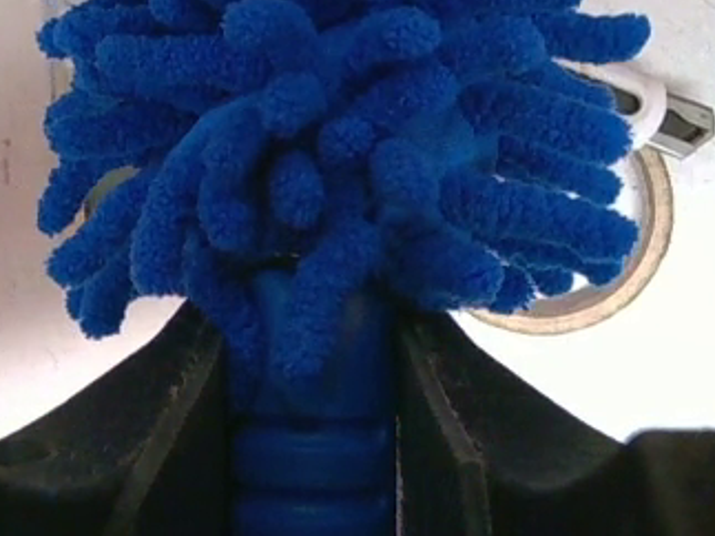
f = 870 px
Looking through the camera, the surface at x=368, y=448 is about 12 centimetres away.
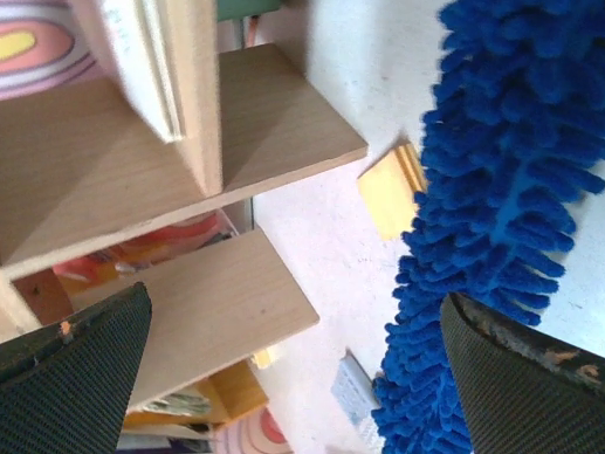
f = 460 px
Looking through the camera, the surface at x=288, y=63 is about 39 centimetres away.
